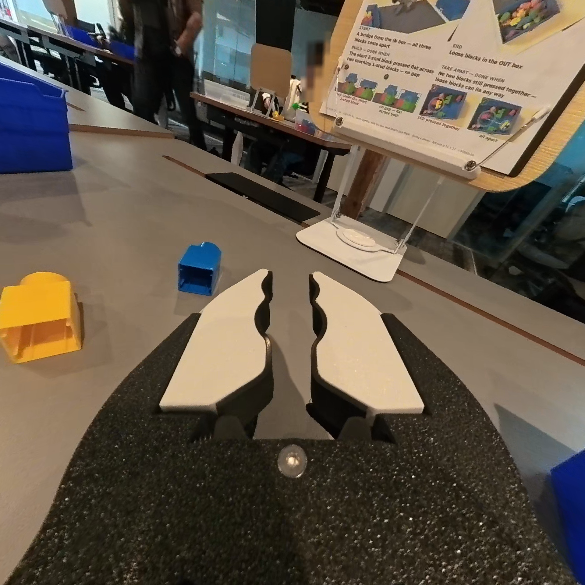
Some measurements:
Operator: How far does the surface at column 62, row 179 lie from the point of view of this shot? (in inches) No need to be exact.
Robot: Somewhere near 14 in.
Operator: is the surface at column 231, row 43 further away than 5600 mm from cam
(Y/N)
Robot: N
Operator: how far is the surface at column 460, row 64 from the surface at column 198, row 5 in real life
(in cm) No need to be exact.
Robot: Approximately 293 cm.
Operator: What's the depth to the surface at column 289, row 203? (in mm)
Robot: It's 541 mm away.
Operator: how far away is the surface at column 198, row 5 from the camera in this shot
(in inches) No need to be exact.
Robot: Estimated at 81 in.
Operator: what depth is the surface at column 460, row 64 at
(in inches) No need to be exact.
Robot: It's 12 in away.
